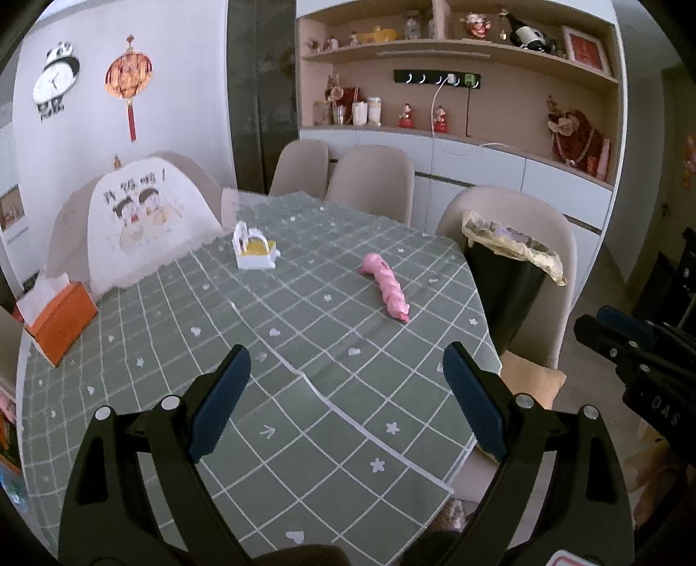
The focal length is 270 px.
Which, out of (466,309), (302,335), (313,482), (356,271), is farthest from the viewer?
(356,271)

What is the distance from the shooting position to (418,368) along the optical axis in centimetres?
29.0

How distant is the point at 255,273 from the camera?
1.492 ft

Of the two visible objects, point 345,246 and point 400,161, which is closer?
point 345,246

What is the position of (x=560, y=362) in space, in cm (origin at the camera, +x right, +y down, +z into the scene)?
(118.7, 46.8, 105.9)

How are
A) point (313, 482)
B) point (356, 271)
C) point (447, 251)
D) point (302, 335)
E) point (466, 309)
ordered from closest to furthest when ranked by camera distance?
point (313, 482)
point (302, 335)
point (466, 309)
point (356, 271)
point (447, 251)

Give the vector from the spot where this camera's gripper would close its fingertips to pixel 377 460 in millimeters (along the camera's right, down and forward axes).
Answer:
(30, 131, 69)

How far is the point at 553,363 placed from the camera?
0.513 m

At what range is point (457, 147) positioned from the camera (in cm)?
97.4

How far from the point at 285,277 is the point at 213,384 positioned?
371 millimetres

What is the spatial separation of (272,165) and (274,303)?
1.649m

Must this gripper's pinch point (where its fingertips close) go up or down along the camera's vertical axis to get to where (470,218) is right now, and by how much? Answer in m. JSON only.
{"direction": "up", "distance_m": 0.155}

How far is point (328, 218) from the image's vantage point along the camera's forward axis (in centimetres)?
65.8

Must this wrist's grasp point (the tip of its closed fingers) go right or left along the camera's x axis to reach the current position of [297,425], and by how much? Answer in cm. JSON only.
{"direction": "left", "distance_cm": 4.6}

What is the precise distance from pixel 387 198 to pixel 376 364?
0.914 metres

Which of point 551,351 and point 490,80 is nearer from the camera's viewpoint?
point 551,351

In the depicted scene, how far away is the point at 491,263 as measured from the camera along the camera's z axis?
45.7 centimetres

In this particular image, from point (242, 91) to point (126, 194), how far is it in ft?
5.419

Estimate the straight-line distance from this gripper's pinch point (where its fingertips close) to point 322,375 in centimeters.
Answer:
17.2

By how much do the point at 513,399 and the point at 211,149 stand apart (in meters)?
2.362

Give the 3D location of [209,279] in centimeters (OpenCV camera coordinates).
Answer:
(-24.5, 0.3, 43.6)

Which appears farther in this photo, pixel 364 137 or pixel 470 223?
pixel 364 137

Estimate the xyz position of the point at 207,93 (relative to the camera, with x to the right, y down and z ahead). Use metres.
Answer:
(-1.097, -1.462, 1.532)

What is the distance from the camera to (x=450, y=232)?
23.69 inches

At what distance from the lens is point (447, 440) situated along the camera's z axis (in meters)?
0.212

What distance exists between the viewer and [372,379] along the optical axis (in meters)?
0.278

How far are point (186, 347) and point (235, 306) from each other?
98 mm
